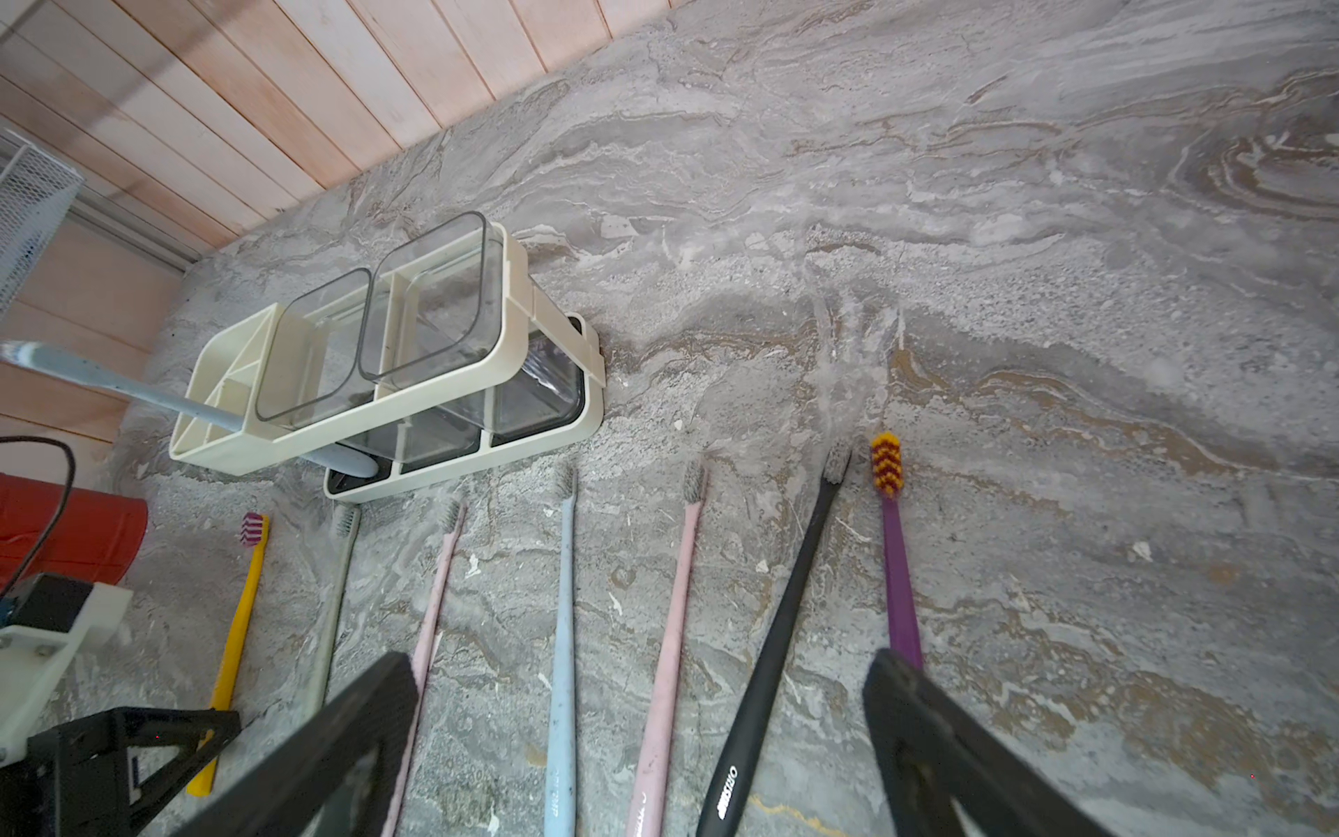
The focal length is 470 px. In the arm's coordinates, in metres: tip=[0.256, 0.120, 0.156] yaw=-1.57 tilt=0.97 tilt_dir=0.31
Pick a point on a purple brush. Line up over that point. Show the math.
Purple brush: at (897, 580)
Spot straight below the gripper: (772, 663)
Gap right in the picture ≈ 0.057 m
Gap up in the picture ≈ 0.032 m
Picture right, in the arm's axes = (cos(yaw), sin(yaw)) = (cos(-1.57), sin(-1.57)) = (0.001, -1.000)
Picture up, in the arm's axes = (-sin(yaw), cos(yaw)) = (1.000, 0.001)
Move = gap right × picture right + gap up × picture up = 0.057 × (0.001, -1.000) + 0.032 × (1.000, 0.001) = (0.032, -0.057) m
Target = tip + move = (0.256, 0.120) + (0.032, -0.057) = (0.288, 0.063) m
Distance to move = √(0.032² + (-0.057)²) = 0.065 m
Lined up before moving (within 0.02 m)? 0.065 ≥ 0.02, so no
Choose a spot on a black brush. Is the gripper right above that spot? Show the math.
Black brush: at (791, 616)
Spot straight below the gripper: (772, 663)
Gap right in the picture ≈ 0.010 m
Gap up in the picture ≈ 0.019 m
Picture right, in the arm's axes = (cos(yaw), sin(yaw)) = (cos(-1.57), sin(-1.57)) = (0.001, -1.000)
Picture up, in the arm's axes = (-sin(yaw), cos(yaw)) = (1.000, 0.001)
Move = gap right × picture right + gap up × picture up = 0.010 × (0.001, -1.000) + 0.019 × (1.000, 0.001) = (0.019, -0.010) m
Target = tip + move = (0.256, 0.120) + (0.019, -0.010) = (0.275, 0.110) m
Distance to move = √(0.019² + (-0.010)²) = 0.021 m
Lined up (within 0.02 m)? 0.021 ≥ 0.02, so no
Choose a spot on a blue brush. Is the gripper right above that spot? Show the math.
Blue brush: at (564, 616)
Spot straight below the gripper: (772, 663)
Gap right in the picture ≈ -0.112 m
Gap up in the picture ≈ 0.021 m
Picture right, in the arm's axes = (cos(yaw), sin(yaw)) = (cos(-1.57), sin(-1.57)) = (0.001, -1.000)
Picture up, in the arm's axes = (-sin(yaw), cos(yaw)) = (1.000, 0.001)
Move = gap right × picture right + gap up × picture up = -0.112 × (0.001, -1.000) + 0.021 × (1.000, 0.001) = (0.021, 0.112) m
Target = tip + move = (0.256, 0.120) + (0.021, 0.112) = (0.277, 0.232) m
Distance to move = √(0.021² + 0.112²) = 0.114 m
Lined up (within 0.02 m)? 0.114 ≥ 0.02, so no
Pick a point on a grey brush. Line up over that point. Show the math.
Grey brush: at (336, 601)
Spot straight below the gripper: (772, 663)
Gap right in the picture ≈ -0.305 m
Gap up in the picture ≈ 0.032 m
Picture right, in the arm's axes = (cos(yaw), sin(yaw)) = (cos(-1.57), sin(-1.57)) = (0.001, -1.000)
Picture up, in the arm's axes = (-sin(yaw), cos(yaw)) = (1.000, 0.001)
Move = gap right × picture right + gap up × picture up = -0.305 × (0.001, -1.000) + 0.032 × (1.000, 0.001) = (0.032, 0.305) m
Target = tip + move = (0.256, 0.120) + (0.032, 0.305) = (0.288, 0.425) m
Distance to move = √(0.032² + 0.305²) = 0.307 m
Lined up before moving (within 0.02 m)? 0.307 ≥ 0.02, so no
